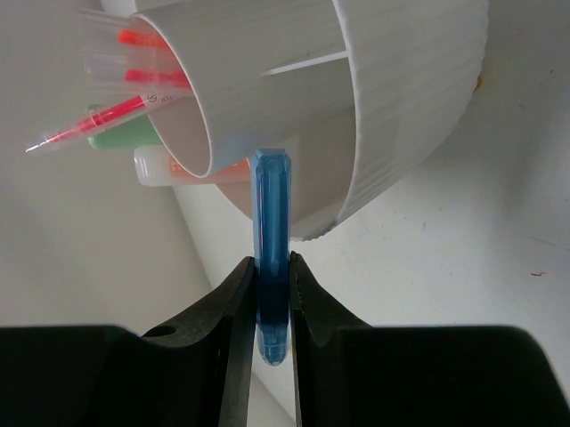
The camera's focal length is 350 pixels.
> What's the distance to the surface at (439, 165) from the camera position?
About 0.193 m.
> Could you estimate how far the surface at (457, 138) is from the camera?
About 0.178 m.
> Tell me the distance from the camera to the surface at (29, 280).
About 0.598 m.
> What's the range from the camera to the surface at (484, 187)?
About 0.179 m.
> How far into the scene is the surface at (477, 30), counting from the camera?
About 0.119 m.
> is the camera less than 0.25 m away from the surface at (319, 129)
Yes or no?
Yes.
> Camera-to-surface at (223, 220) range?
About 0.530 m.
